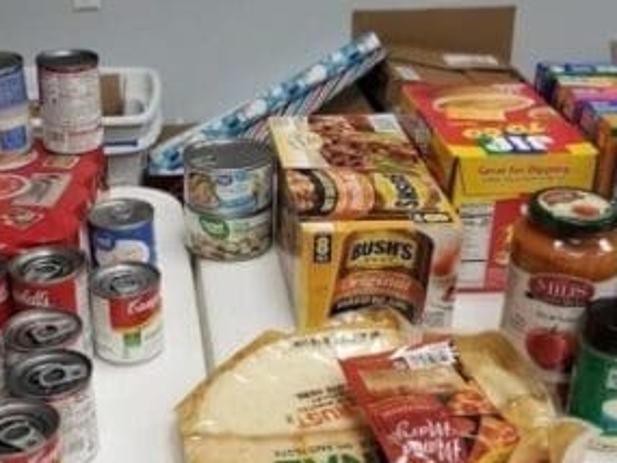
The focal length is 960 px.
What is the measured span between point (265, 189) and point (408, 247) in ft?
0.85

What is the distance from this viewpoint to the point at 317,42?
9.29 ft

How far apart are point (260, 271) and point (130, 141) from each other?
111cm

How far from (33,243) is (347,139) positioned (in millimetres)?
436

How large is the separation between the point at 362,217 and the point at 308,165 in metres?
0.14

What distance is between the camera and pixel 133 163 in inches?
87.0

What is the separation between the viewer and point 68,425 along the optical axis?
0.86m

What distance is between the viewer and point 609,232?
3.01 ft

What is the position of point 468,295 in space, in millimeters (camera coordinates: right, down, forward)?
(195, 78, 1180)

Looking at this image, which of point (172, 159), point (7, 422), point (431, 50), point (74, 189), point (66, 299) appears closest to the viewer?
point (7, 422)

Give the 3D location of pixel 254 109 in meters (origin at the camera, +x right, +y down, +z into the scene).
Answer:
(-0.12, -0.26, 2.06)

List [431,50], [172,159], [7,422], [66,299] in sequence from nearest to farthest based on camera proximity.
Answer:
[7,422]
[66,299]
[172,159]
[431,50]

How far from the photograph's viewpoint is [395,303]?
1081 mm

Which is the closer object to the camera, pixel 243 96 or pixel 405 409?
pixel 405 409

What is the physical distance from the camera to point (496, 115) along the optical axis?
4.06ft

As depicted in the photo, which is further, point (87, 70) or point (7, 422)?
point (87, 70)

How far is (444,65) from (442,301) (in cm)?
132

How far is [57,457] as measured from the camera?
803 mm

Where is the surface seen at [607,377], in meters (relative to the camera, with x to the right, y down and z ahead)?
(0.27, 0.13, 0.89)

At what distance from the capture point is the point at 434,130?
1205mm

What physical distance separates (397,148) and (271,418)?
45 centimetres

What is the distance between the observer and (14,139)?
1243 millimetres

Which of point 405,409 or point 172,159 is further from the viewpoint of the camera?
point 172,159
